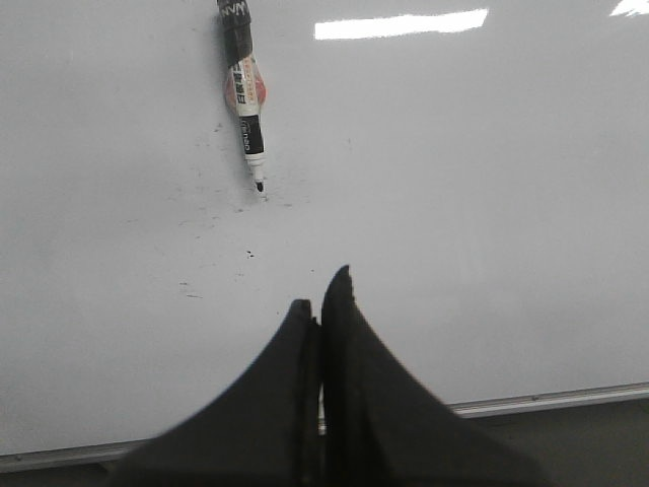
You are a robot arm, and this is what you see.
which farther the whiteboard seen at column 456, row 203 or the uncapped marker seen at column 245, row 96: the whiteboard
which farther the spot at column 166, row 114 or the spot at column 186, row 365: the spot at column 186, row 365
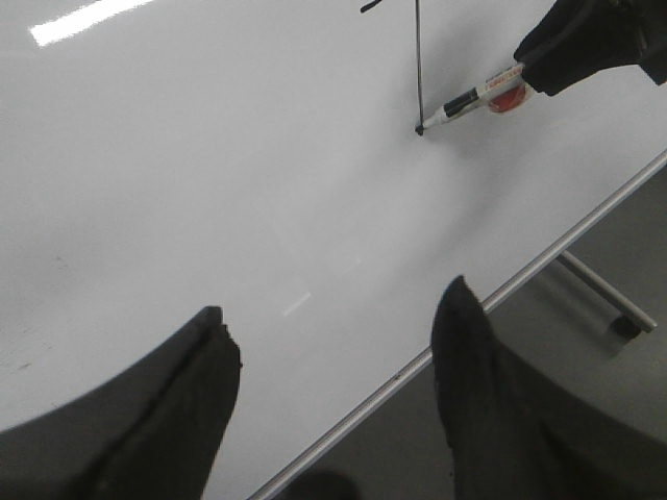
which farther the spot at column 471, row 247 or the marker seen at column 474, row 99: the spot at column 471, row 247
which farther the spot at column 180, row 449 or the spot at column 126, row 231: the spot at column 126, row 231
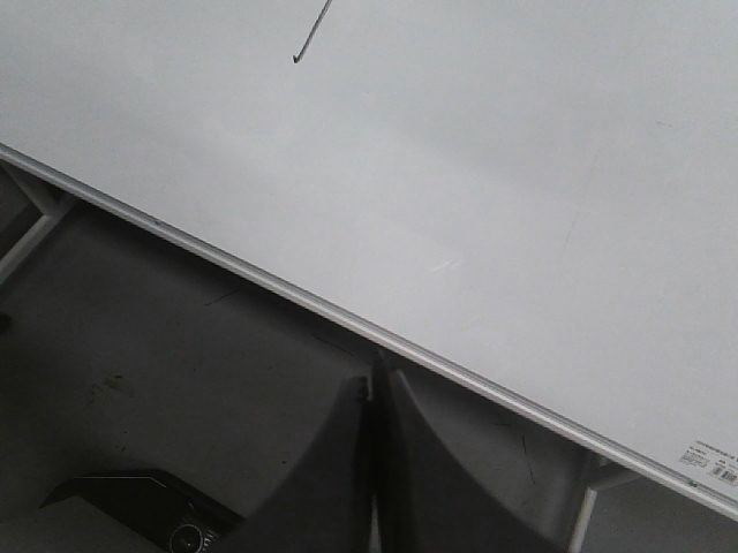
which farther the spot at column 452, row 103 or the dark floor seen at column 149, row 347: the dark floor seen at column 149, row 347
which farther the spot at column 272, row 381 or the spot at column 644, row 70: the spot at column 272, row 381
